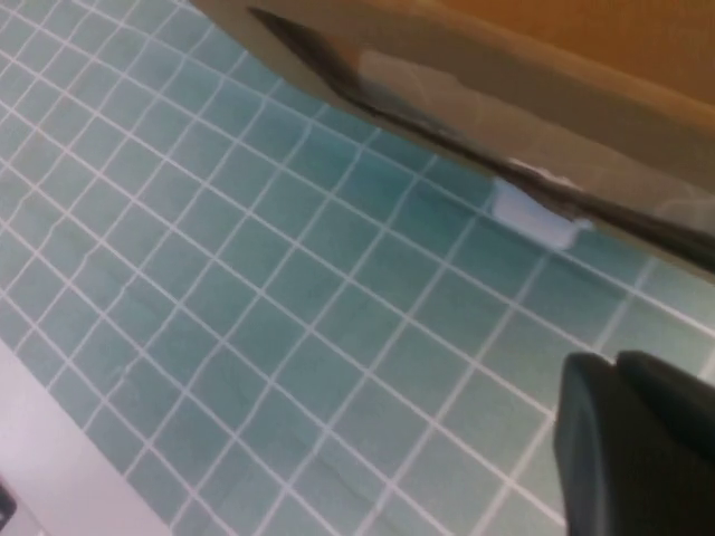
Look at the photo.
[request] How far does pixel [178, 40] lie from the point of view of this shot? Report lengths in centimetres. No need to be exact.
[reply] I'd estimate 57 centimetres.
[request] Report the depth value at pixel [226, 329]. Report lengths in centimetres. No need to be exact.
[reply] It's 44 centimetres away.
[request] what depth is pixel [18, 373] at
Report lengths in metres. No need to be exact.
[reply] Pixel [18, 373] sits about 0.49 metres away.
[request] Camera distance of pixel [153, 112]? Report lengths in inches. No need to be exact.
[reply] About 22 inches from the camera.
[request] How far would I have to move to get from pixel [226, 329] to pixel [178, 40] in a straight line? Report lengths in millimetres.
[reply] Just about 274 millimetres.
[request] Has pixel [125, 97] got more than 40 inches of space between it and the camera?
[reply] no
